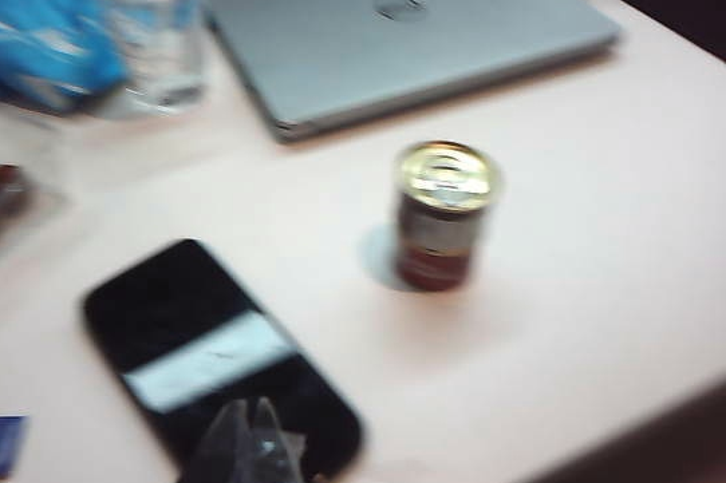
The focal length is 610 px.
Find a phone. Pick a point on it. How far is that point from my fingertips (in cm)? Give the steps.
Where the fingertips would meet: at (249, 427), depth ~ 9.5 cm
Phone: at (188, 343), depth ~ 32.7 cm
Forward = object depth - fingertip depth = 32.7 - 9.5 = 23.2 cm
Right of the fingertips ~ -5.6 cm
Down from the fingertips ~ 4.8 cm
Distance = sqrt(forward**2 + right**2 + down**2) = sqrt(23.2**2 + (-5.6)**2 + 4.8**2) = 24.3 cm
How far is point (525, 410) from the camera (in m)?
0.31
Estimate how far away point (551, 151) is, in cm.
45.0
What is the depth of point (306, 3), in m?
0.56
